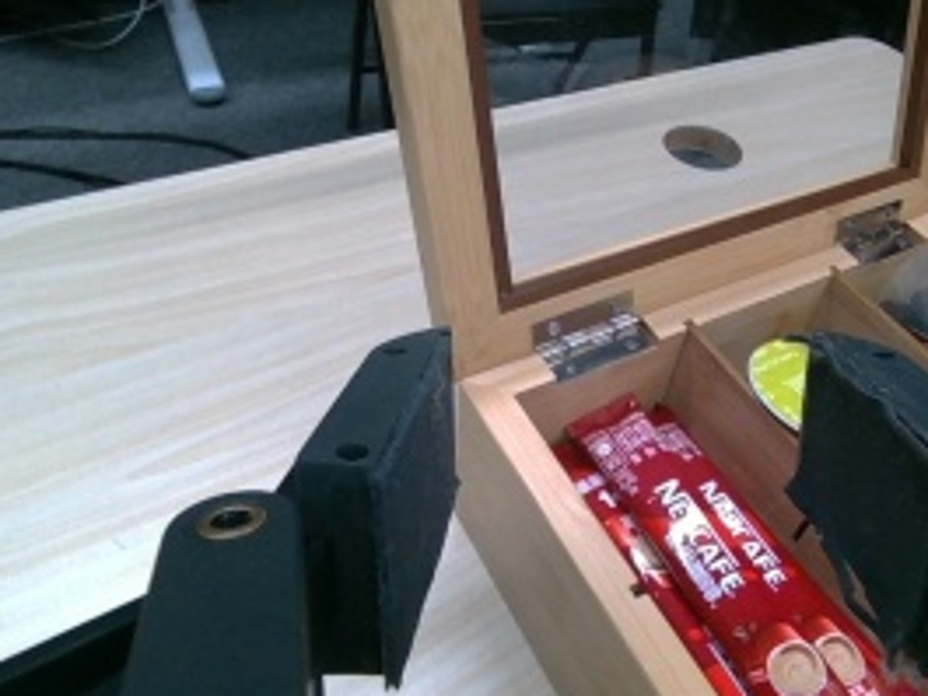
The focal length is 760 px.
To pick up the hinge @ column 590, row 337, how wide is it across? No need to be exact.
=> 0.02 m.
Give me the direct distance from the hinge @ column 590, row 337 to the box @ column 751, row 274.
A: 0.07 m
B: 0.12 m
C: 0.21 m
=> A: 0.07 m
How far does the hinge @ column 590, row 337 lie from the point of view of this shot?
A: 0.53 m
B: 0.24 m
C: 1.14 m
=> B: 0.24 m
